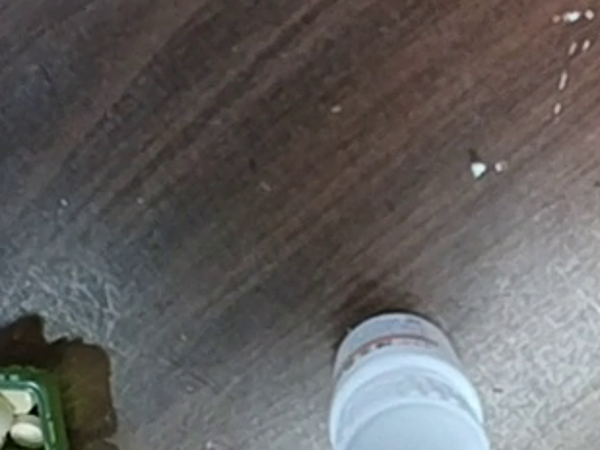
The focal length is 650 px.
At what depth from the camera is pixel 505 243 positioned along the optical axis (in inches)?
6.45

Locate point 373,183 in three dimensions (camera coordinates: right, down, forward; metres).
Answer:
(0.019, -0.011, 0.166)

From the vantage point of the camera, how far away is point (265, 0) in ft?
0.54

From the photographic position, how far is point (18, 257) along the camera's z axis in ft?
0.58

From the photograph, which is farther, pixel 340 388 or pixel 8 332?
pixel 8 332

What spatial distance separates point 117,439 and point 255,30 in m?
0.12

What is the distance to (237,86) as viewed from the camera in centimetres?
16.7

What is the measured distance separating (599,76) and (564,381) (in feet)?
0.27

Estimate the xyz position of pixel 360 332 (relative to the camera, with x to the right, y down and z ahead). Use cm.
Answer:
(1.5, 2.7, 16.2)

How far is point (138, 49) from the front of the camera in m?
0.17

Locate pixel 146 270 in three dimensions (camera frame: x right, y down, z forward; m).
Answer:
(-0.041, 0.012, 0.173)

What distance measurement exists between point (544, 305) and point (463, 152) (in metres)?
0.05

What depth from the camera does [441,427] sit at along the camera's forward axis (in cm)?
11.1

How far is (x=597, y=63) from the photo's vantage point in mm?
158

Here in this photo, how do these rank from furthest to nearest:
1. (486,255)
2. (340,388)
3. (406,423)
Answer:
(486,255), (340,388), (406,423)

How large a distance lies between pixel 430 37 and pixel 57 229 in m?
0.11

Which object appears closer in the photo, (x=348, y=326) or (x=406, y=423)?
(x=406, y=423)

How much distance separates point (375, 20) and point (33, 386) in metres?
0.13

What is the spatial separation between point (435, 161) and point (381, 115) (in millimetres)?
18

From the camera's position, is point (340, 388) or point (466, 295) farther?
point (466, 295)

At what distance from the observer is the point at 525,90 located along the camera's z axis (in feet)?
0.53

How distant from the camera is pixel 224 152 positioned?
0.553 ft

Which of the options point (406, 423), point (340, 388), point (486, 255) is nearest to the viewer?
point (406, 423)
